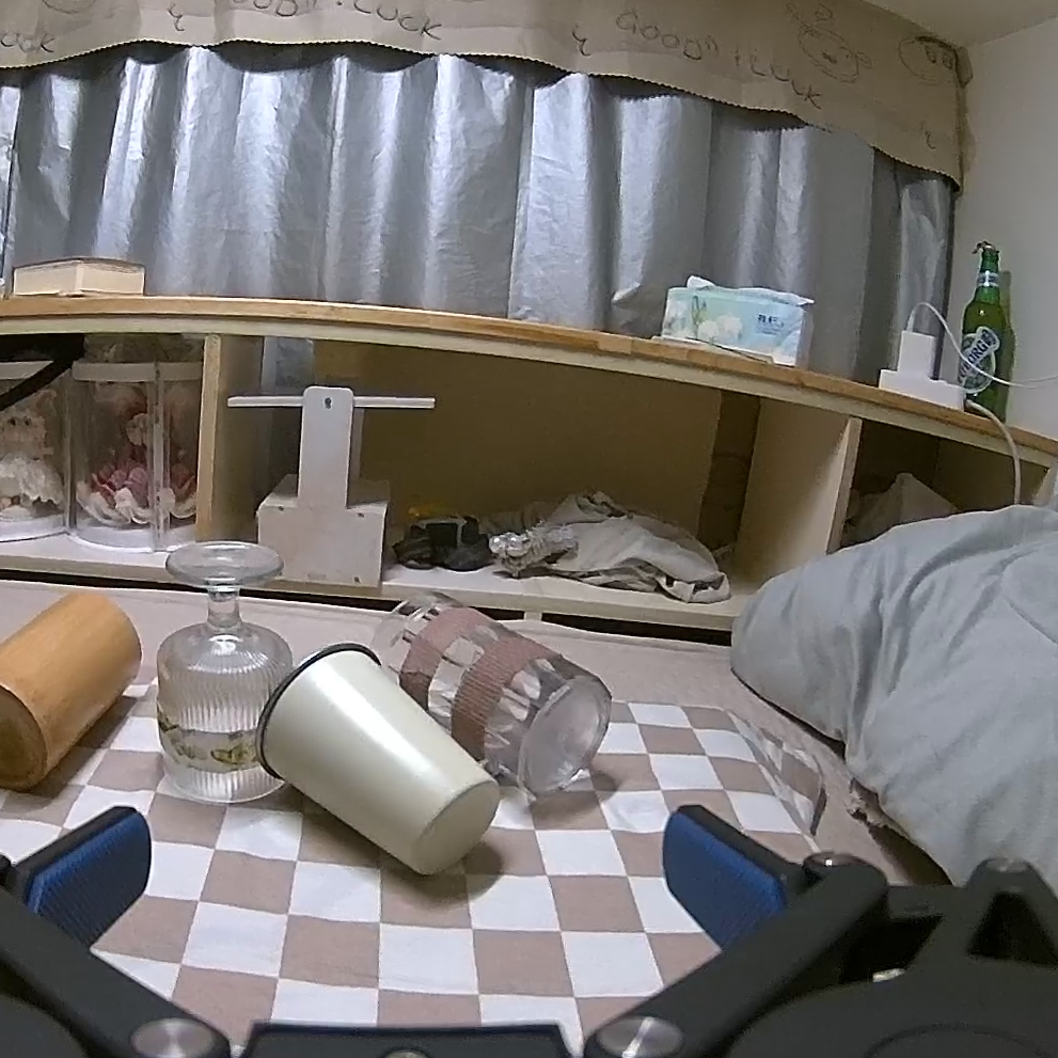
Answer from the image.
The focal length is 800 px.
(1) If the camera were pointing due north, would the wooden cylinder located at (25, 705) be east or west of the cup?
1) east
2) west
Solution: 2)
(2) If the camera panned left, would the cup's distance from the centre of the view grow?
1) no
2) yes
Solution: 1)
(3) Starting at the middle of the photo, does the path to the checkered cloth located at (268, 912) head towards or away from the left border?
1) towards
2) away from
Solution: 1)
